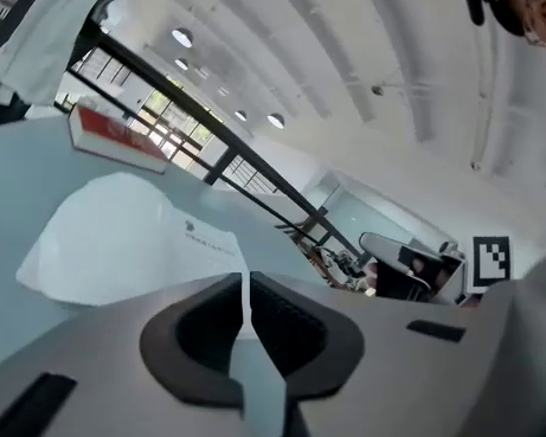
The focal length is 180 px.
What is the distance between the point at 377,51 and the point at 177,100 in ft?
11.775

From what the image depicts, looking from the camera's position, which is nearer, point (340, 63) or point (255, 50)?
point (340, 63)

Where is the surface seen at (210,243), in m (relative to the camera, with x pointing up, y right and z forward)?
(-0.058, -0.138, 0.383)

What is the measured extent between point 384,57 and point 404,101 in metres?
0.915

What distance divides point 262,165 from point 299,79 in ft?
16.018

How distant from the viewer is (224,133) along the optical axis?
0.836 meters

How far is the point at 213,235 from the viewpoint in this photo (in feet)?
1.407

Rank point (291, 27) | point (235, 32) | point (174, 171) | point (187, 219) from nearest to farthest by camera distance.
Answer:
point (187, 219) → point (174, 171) → point (291, 27) → point (235, 32)

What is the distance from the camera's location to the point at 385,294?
22.4cm

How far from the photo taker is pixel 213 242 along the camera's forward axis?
40.0 centimetres

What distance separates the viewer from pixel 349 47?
94.46 inches

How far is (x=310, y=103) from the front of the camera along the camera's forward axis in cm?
492.2

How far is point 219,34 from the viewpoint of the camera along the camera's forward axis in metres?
3.414

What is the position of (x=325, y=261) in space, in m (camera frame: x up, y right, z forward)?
(-0.365, 0.441, 1.515)

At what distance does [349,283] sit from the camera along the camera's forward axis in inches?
56.22

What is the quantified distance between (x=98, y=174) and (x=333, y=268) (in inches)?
57.45

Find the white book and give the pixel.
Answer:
[126, 242]

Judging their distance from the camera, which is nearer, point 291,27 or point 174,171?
point 174,171
